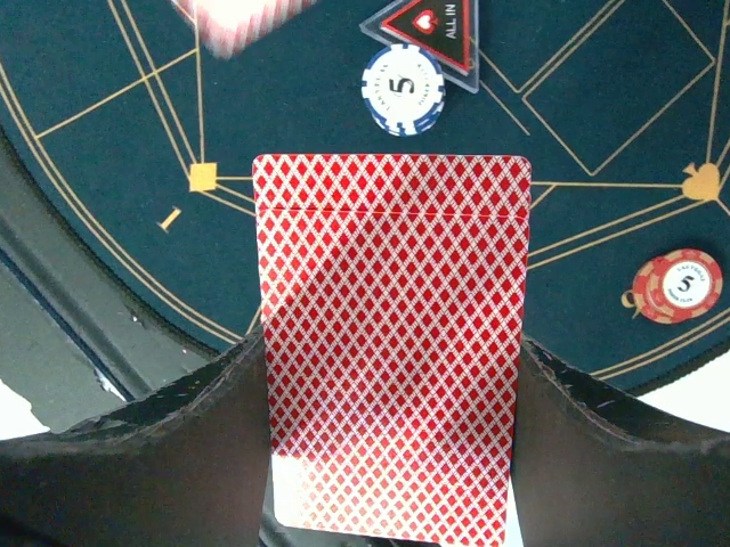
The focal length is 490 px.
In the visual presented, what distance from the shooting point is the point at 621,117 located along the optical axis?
0.871ft

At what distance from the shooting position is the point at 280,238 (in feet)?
0.382

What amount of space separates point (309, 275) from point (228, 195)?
0.638ft

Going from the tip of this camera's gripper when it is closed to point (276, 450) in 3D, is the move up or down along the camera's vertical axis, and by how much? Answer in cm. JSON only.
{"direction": "down", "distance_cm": 2.8}

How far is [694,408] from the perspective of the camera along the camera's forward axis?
11.51 inches

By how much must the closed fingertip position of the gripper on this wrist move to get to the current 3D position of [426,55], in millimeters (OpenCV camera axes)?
(23, -125, 90)

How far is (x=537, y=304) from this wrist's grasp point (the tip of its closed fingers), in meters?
0.168

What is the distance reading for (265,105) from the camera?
11.12 inches

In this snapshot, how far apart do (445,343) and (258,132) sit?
21.3 centimetres

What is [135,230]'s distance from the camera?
0.991 ft

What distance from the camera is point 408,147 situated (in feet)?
0.916

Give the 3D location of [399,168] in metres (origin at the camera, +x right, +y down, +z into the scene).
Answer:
(0.008, -0.023, 0.109)

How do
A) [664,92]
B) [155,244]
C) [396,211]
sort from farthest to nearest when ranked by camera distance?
[155,244] > [664,92] > [396,211]

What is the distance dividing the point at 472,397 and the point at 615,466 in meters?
0.054

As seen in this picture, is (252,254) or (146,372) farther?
(146,372)

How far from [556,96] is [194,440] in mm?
262

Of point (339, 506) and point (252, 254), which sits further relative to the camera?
point (252, 254)

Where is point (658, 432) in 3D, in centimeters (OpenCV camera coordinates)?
(4.1, 2.2, 6.6)

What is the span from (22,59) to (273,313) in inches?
10.88

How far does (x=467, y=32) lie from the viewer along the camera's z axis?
257 millimetres

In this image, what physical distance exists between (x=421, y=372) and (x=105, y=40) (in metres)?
0.279

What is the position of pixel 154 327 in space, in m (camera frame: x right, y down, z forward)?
(-0.131, 0.034, 0.313)

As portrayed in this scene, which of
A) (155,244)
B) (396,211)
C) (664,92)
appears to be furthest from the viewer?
(155,244)

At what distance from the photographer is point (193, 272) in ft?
0.996

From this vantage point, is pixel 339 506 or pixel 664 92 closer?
pixel 339 506

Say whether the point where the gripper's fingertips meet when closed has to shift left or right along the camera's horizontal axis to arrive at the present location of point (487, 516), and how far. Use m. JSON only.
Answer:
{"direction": "right", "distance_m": 0.024}

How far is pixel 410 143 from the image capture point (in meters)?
0.279
